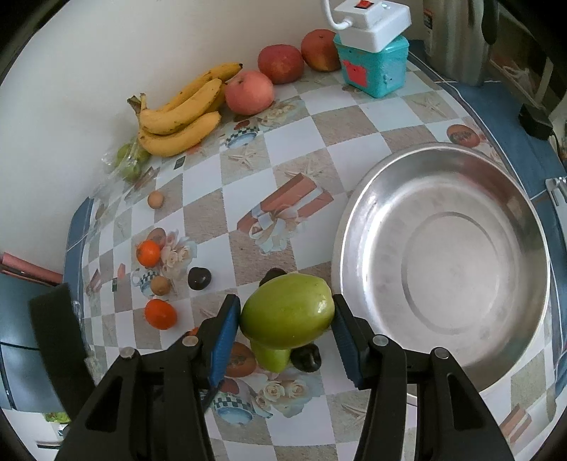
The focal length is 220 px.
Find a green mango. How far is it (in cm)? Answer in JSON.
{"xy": [290, 311], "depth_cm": 9.7}
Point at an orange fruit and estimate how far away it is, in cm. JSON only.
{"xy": [160, 314], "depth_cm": 21.0}
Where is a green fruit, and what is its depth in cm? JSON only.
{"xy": [274, 360], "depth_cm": 16.2}
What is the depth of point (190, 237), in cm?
25.8
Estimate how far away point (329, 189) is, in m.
0.212
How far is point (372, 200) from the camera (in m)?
0.174
